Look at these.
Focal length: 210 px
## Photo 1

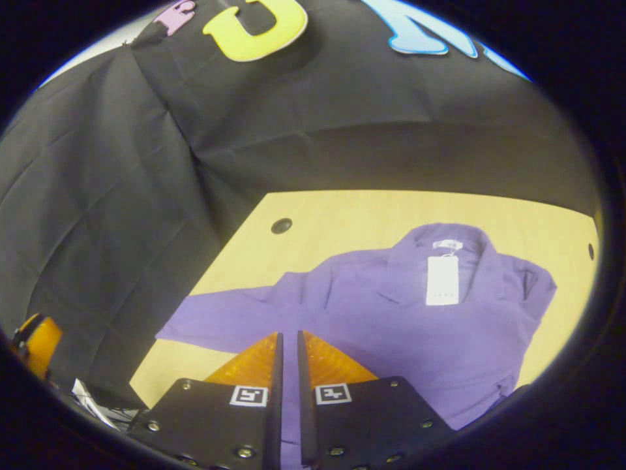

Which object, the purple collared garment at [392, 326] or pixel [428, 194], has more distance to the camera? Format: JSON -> {"result": "pixel [428, 194]"}
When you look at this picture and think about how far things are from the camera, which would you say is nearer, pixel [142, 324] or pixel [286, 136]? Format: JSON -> {"result": "pixel [286, 136]"}
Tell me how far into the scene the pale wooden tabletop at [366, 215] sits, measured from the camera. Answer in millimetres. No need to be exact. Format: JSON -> {"result_mm": 429}
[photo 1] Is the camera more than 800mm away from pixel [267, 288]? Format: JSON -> {"result": false}
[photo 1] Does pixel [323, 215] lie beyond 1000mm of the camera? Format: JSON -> {"result": false}
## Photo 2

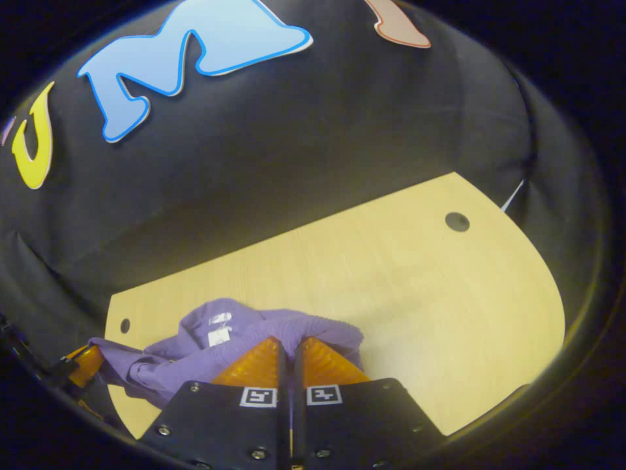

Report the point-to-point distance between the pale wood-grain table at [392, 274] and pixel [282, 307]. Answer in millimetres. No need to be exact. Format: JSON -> {"result_mm": 198}
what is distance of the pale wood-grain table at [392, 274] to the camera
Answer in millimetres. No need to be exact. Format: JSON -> {"result_mm": 331}
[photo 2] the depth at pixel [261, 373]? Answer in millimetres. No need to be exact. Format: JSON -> {"result_mm": 78}
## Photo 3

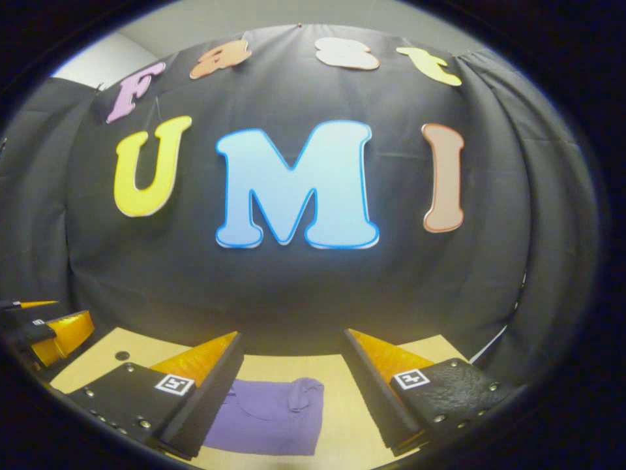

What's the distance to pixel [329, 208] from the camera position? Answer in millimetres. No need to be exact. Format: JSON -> {"result_mm": 427}
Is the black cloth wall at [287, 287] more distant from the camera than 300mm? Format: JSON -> {"result": true}
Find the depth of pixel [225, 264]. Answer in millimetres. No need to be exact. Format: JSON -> {"result_mm": 429}
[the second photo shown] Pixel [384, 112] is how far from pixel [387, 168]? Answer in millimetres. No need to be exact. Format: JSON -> {"result_mm": 135}
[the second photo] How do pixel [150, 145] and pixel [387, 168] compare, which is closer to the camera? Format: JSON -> {"result": "pixel [150, 145]"}
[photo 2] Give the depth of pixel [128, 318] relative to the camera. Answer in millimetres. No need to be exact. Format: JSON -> {"result_mm": 354}
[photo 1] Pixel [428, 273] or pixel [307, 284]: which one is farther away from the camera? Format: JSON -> {"result": "pixel [307, 284]"}
